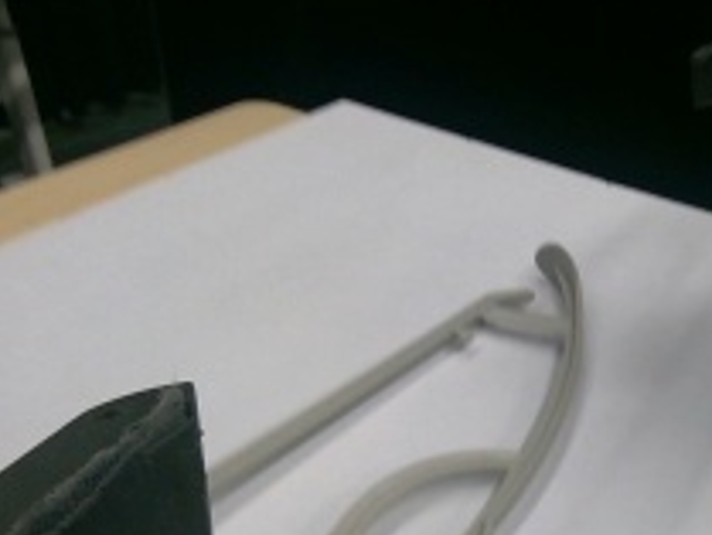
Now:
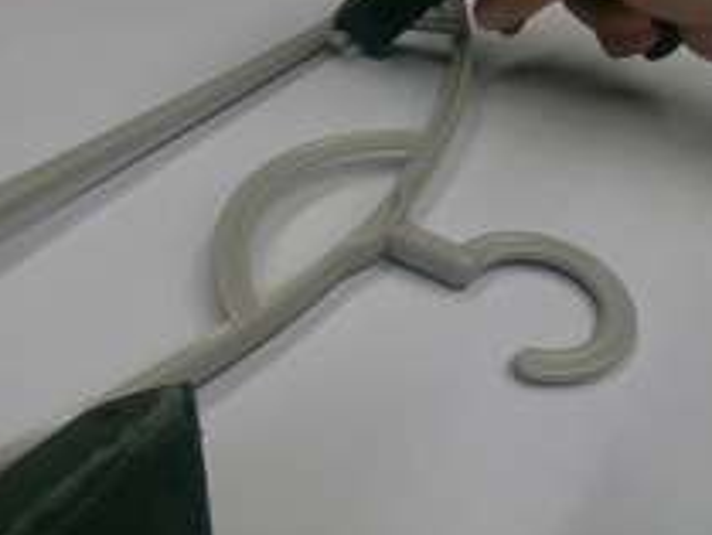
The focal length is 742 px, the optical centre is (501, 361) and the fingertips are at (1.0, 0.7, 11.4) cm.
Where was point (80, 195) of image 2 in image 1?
[223, 497]
